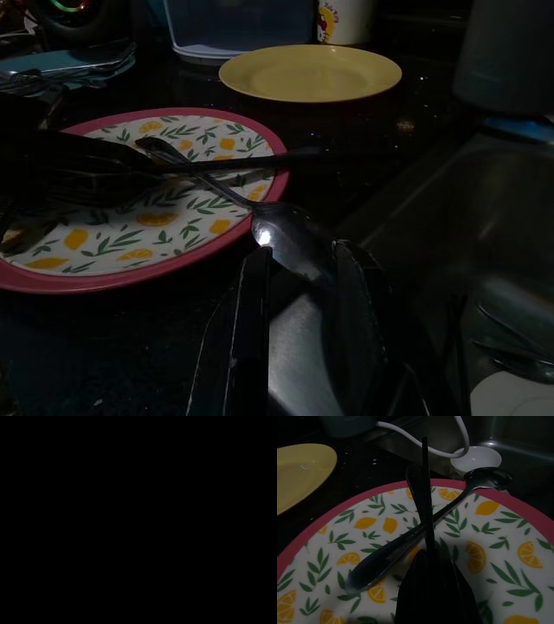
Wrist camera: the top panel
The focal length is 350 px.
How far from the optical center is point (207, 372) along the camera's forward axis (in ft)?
0.214

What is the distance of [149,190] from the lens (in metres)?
0.246

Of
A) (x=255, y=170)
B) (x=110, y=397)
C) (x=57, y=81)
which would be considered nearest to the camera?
(x=110, y=397)

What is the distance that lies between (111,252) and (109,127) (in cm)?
15.8

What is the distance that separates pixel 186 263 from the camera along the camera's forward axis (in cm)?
18.2

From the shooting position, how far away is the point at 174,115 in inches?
12.65

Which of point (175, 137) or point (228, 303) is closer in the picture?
point (228, 303)

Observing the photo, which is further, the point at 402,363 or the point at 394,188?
the point at 394,188

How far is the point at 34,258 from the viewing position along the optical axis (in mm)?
193

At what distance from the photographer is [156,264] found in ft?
0.601

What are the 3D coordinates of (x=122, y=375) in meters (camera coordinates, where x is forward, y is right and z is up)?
(0.159, -0.069, -0.079)

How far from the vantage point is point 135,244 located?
0.203 m

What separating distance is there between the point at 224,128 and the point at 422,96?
24.6 centimetres

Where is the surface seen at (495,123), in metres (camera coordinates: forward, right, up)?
(0.352, 0.222, 0.079)

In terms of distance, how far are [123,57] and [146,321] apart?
0.420 m

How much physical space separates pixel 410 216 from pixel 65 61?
490mm

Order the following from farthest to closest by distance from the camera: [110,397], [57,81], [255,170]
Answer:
[57,81], [255,170], [110,397]

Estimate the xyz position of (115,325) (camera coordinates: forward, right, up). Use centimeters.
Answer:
(17.8, -8.1, -6.3)

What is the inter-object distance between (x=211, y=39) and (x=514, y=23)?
0.379m

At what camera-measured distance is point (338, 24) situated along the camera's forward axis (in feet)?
1.633

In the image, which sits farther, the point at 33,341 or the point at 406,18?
the point at 406,18

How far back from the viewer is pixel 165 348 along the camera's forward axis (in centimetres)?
16.8

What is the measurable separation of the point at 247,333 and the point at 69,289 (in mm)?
137
